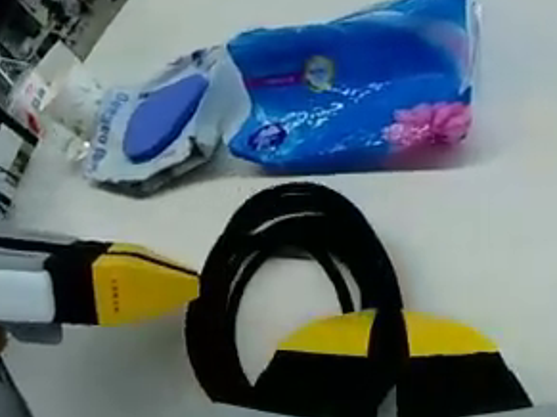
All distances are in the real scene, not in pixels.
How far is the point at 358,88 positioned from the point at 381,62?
0.018 metres

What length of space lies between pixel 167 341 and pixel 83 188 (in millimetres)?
255

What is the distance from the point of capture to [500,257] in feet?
0.391

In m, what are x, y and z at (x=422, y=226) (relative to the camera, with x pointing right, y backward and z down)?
(0.053, -0.144, 0.008)

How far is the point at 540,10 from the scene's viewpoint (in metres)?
0.143

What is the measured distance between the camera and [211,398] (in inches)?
6.30

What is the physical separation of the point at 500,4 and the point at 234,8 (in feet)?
0.886

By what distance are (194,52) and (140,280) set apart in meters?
0.241

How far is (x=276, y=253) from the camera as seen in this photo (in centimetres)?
18.1

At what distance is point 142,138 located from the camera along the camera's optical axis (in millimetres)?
314

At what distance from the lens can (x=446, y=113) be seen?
139 mm

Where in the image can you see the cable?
(274, 266)

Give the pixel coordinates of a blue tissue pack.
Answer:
(356, 90)

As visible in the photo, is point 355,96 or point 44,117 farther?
point 44,117

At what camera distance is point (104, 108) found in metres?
0.379

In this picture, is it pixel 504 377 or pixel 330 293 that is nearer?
pixel 504 377

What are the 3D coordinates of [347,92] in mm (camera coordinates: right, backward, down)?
(33, -188, -56)

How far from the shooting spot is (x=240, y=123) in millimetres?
226

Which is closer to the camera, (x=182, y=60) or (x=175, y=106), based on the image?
(x=175, y=106)
